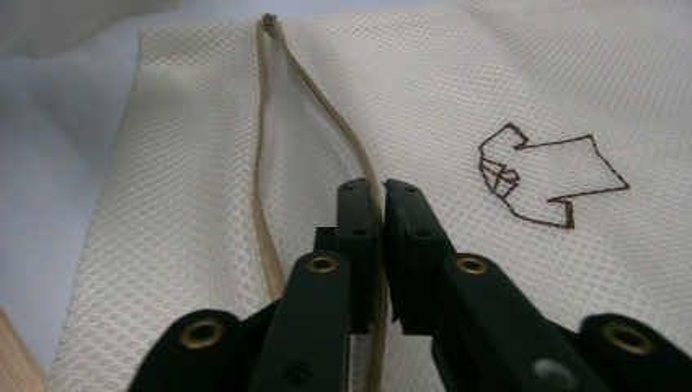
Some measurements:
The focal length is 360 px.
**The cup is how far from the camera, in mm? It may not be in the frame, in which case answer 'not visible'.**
not visible

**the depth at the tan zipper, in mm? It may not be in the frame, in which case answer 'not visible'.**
I'd estimate 160 mm.

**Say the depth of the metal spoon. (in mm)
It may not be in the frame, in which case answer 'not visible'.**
not visible

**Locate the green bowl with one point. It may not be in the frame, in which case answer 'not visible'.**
not visible

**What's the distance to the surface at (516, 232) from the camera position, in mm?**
I'd say 147 mm.

